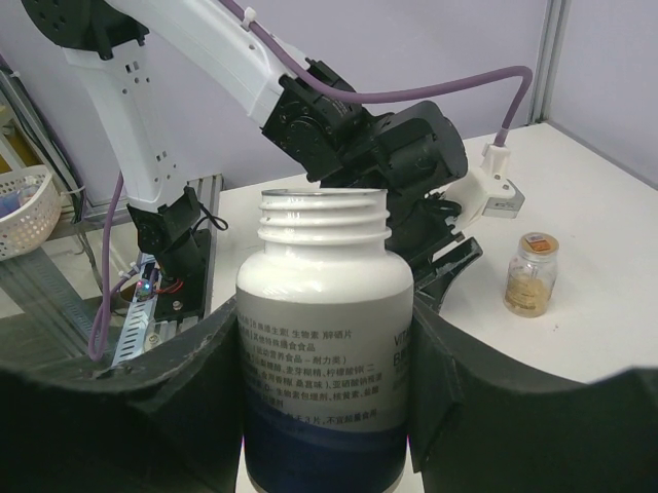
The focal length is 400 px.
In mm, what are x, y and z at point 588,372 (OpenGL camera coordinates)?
(267, -127, -409)

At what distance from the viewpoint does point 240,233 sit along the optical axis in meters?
0.694

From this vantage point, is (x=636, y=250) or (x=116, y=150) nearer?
(x=116, y=150)

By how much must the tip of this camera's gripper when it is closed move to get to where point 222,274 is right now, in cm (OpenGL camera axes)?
(-16.4, -2.1, -46.4)

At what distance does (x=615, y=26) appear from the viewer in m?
0.675

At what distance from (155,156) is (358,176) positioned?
10.46 inches

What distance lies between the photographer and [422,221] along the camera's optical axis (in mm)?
393

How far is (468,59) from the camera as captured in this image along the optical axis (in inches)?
32.33

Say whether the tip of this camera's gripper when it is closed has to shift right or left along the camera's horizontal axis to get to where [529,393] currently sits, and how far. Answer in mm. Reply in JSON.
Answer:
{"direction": "right", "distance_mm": 25}

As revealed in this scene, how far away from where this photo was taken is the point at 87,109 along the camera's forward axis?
0.748m

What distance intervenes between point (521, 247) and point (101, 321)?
0.549 metres

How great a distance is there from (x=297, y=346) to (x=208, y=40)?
31.7 cm

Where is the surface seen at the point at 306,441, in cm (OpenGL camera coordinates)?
(-0.6, -5.0, -10.3)

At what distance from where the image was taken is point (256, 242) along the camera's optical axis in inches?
26.22

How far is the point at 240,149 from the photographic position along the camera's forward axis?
0.858 m

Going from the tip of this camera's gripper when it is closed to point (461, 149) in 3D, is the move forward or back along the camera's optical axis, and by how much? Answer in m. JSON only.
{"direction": "forward", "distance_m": 0.184}

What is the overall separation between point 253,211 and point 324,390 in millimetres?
669

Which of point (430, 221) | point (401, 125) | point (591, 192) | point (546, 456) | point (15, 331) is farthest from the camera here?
point (15, 331)

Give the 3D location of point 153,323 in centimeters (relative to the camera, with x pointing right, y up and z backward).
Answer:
(-24.6, -10.2, -55.4)

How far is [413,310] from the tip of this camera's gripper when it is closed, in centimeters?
4.1

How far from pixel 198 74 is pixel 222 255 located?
0.363 meters

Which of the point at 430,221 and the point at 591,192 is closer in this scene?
the point at 430,221

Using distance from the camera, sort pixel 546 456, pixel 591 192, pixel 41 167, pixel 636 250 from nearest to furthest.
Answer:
pixel 546 456 → pixel 636 250 → pixel 591 192 → pixel 41 167

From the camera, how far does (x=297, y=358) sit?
0.099 m

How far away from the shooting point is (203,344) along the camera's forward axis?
0.299 feet

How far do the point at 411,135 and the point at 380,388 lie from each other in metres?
0.253

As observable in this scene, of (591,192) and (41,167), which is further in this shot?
(41,167)
